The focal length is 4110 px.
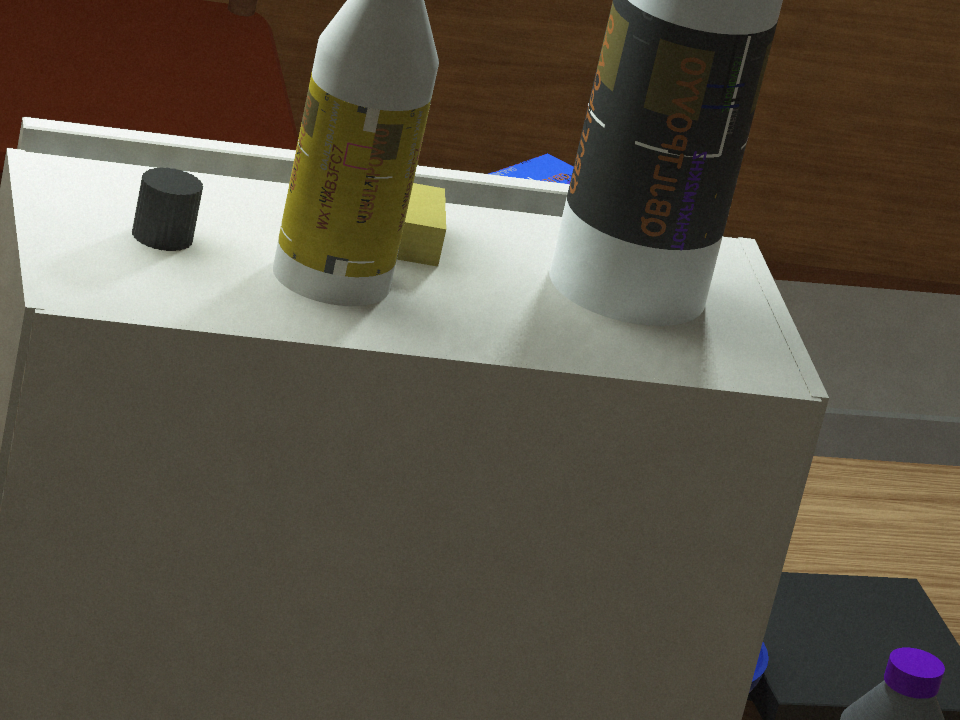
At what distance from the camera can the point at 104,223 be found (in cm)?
190.6

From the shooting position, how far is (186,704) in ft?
6.29

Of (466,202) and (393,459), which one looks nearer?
(393,459)

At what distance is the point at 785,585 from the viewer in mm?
2487

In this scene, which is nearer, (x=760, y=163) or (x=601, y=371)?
(x=601, y=371)

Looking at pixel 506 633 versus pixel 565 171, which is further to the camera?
pixel 565 171

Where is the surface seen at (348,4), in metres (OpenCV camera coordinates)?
(-0.059, -0.159, 1.838)

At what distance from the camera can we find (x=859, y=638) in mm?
2447

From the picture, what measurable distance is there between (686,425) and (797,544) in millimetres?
711

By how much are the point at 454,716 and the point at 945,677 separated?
0.56 meters

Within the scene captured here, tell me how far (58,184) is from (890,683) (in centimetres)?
54.4

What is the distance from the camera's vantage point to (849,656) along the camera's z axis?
2425 mm

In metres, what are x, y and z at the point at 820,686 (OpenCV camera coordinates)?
(0.198, 0.189, 2.386)

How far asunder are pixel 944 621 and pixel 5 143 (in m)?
1.46

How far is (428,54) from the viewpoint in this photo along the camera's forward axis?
184.1 centimetres

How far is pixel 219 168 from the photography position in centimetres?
203.6

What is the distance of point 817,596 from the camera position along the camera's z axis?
248.3cm
